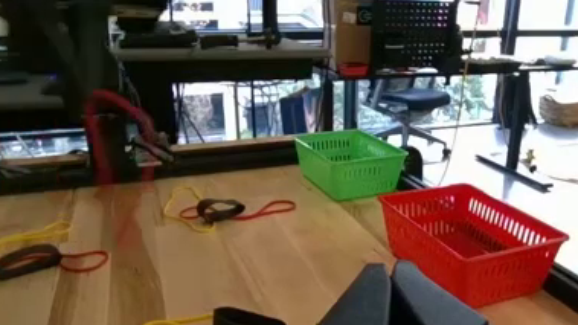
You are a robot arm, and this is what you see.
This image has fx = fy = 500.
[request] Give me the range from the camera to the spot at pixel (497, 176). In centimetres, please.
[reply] 319.4 centimetres.
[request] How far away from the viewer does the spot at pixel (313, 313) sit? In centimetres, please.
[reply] 40.1 centimetres.
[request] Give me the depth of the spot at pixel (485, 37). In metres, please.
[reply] 4.342 metres.
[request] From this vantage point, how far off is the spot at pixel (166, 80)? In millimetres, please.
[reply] 1088 millimetres.
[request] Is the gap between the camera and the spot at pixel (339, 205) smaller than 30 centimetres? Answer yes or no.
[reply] No.
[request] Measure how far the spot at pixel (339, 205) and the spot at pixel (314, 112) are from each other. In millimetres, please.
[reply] 2865 millimetres.
